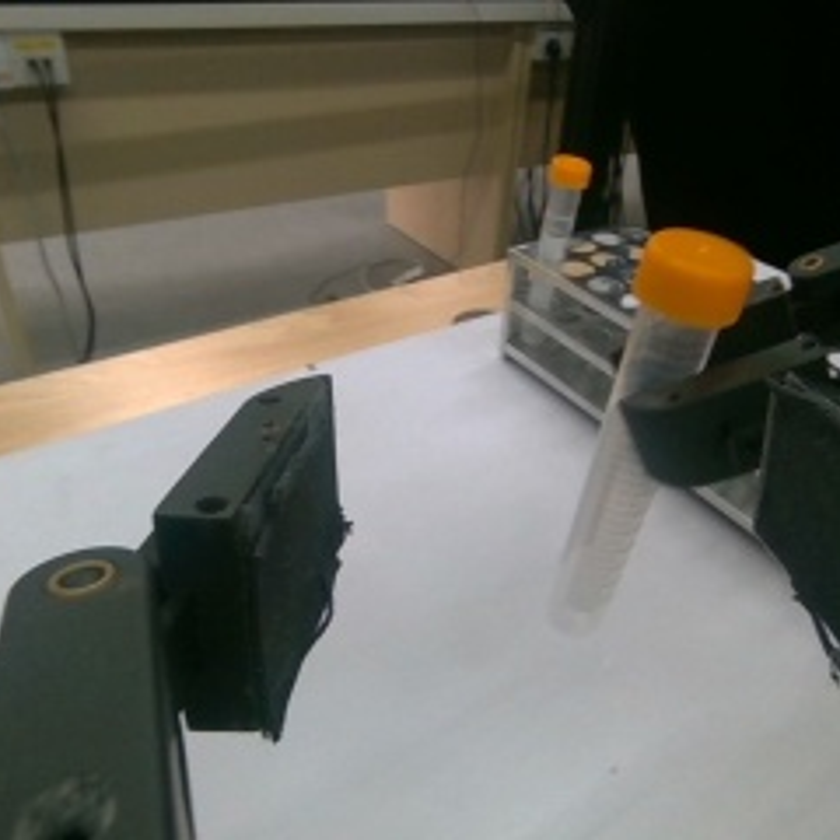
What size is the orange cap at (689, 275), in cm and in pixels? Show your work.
Real span ≈ 2.1 cm
Endpoints: (641, 260), (747, 295)
Apparent span = √((747 − 641)² + (295 − 260)²) = 112 px
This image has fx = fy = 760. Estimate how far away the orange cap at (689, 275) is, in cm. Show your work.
Depth = focal length × real span ÷ apparent span = 760 × 2.1 ÷ 112 = 14.2 cm
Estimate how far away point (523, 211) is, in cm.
196.7
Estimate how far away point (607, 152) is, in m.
1.545
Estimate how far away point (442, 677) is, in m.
0.285
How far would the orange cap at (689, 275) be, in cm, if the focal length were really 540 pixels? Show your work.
Depth = focal length × real span ÷ apparent span = 540 × 2.1 ÷ 112 = 10.1 cm
